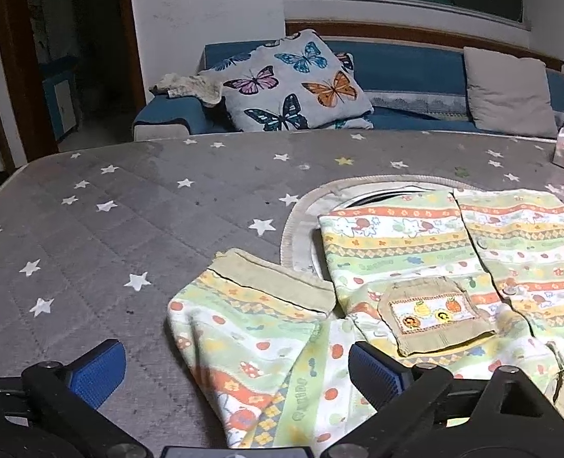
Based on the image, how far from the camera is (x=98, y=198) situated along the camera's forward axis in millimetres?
436

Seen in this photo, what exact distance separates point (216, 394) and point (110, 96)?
360.3 centimetres

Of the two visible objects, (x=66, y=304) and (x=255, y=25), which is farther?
(x=255, y=25)

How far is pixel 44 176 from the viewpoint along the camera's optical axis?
1.683ft

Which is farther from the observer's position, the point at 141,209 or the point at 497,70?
the point at 497,70

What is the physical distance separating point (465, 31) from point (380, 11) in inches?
26.84

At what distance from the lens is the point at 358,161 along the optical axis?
50.9cm

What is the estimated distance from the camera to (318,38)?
1.63 m

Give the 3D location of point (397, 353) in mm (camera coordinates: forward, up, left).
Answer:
(236, -81, -79)

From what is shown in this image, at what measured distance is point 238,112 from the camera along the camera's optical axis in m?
1.48

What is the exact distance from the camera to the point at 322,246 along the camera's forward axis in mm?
347

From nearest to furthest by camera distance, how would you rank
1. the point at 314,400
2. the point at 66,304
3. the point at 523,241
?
the point at 314,400, the point at 66,304, the point at 523,241

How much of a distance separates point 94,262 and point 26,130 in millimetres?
2223

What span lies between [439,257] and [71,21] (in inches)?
157.80

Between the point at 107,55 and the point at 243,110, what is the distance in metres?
2.38

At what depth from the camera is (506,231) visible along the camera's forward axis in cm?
36.6

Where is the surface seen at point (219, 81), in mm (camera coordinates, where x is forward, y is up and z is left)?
(1544, 640, 254)

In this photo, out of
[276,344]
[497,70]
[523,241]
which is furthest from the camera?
[497,70]

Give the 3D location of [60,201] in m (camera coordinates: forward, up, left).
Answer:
(0.436, 0.040, 0.286)

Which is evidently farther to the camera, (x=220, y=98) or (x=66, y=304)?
(x=220, y=98)

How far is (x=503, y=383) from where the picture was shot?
0.08 meters

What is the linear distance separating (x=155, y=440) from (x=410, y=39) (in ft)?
8.02

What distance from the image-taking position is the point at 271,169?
1.602ft
